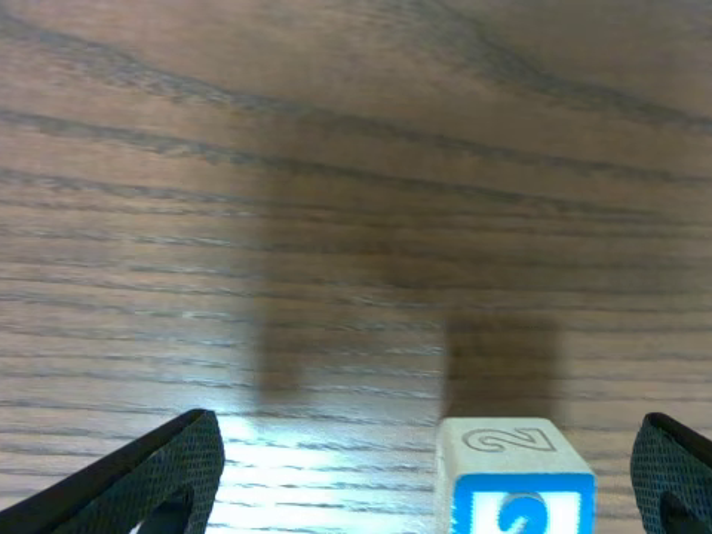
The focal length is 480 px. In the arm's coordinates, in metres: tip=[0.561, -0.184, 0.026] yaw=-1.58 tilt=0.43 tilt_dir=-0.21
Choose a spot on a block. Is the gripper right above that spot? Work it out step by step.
Block: pixel (513, 473)
Where the gripper would land: (409, 391)
Offset right in the image ≈ 0.020 m
Offset up in the image ≈ -0.010 m
Image right, in the arm's axes = (cos(yaw), sin(yaw)) = (cos(-1.58), sin(-1.58)) = (-0.009, -1.000)
Image up, in the arm's axes = (-sin(yaw), cos(yaw)) = (1.000, -0.009)
Move = offset right × image right + offset up × image up = 0.020 × (-0.009, -1.000) + (-0.010) × (1.000, -0.009) = (-0.010, -0.020) m
Goal = tip + move = (0.561, -0.184) + (-0.010, -0.020) = (0.551, -0.204) m
Length of the move = √((-0.010)² + (-0.020)²) = 0.022 m
Lined up (within 0.02 m)? 0.022 ≥ 0.02, so no
